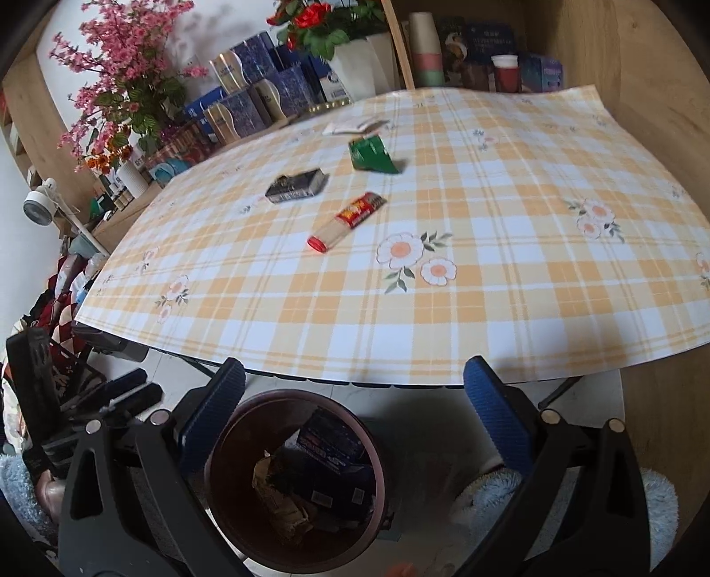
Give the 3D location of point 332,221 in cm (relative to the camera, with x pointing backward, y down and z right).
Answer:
(-25.6, -6.0, -2.2)

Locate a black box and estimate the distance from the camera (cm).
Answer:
(295, 187), 30.4 cm

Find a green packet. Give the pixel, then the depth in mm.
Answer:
[371, 153], 280 mm

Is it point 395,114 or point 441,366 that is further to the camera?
point 395,114

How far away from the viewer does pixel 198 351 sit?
21.3cm

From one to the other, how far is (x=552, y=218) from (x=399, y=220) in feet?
0.476

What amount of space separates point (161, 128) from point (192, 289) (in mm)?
1080

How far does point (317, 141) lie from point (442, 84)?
34.0cm

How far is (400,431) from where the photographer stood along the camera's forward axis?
0.564 metres

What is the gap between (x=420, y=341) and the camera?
0.167m

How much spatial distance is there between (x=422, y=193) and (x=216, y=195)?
36.6cm

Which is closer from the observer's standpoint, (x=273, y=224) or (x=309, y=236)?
(x=309, y=236)

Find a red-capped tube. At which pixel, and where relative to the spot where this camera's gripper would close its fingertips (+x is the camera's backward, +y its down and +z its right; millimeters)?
(349, 218), offset (-120, -98, -7)

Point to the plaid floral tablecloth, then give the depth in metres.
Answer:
[488,302], 0.169 metres

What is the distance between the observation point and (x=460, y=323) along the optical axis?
16.6 centimetres

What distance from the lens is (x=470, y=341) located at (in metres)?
0.157

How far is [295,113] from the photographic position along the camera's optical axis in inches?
29.64

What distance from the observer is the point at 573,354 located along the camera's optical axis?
127mm

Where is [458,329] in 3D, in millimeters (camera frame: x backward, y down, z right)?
(-165, 29, 66)

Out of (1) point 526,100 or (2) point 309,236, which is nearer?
(2) point 309,236

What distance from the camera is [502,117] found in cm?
33.9
